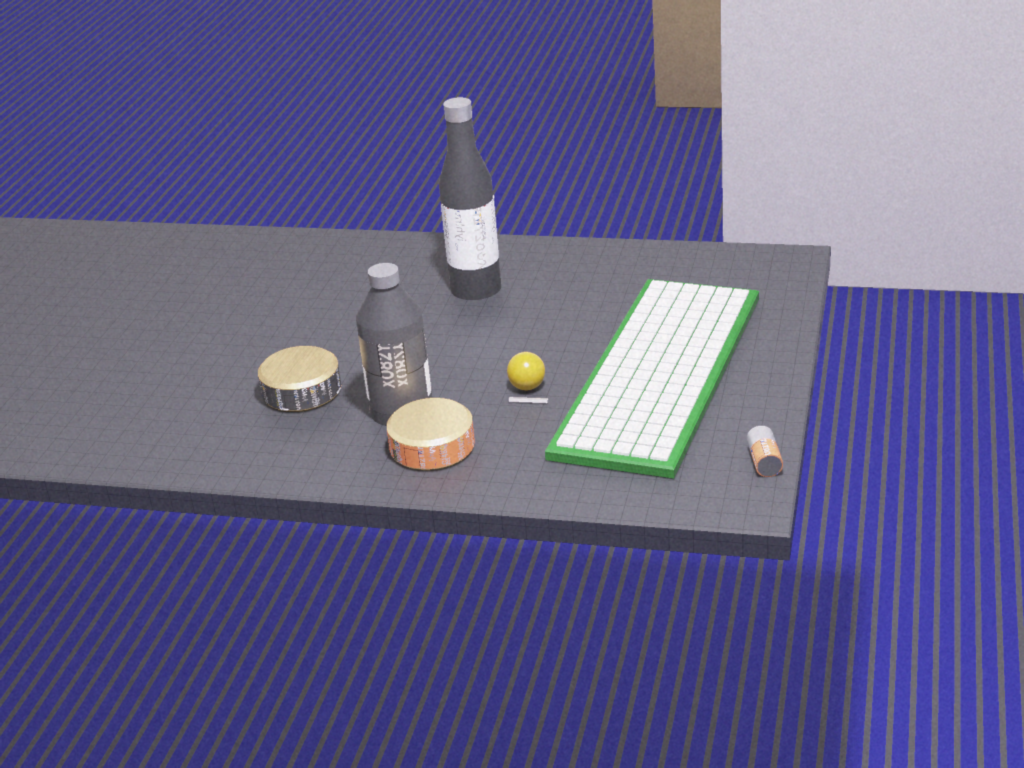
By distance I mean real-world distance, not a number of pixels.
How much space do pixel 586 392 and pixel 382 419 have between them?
21.1 centimetres

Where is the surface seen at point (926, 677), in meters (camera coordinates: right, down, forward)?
(0.671, 0.475, 2.641)

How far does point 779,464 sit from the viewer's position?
1538 millimetres

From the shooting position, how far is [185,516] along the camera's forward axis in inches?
125.29

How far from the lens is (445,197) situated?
1.829 m

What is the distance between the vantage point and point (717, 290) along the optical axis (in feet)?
5.990

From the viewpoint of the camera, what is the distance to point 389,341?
1.616 m

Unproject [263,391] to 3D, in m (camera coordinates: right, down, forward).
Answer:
(-0.261, 0.008, 1.714)

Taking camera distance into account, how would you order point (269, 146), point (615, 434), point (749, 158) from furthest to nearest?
point (269, 146), point (749, 158), point (615, 434)

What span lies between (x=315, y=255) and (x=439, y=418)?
478 mm

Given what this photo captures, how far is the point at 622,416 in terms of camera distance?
1.623 metres

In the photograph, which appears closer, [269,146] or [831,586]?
[831,586]

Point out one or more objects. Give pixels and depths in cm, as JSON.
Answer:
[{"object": "can", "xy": [299, 378], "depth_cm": 169.9}, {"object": "ball", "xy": [526, 371], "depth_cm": 168.5}]

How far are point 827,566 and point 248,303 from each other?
4.512 feet

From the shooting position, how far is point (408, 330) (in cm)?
161.8

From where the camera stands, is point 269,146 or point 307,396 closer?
point 307,396

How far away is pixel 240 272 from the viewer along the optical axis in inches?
78.41

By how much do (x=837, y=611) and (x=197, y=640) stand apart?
1.113m
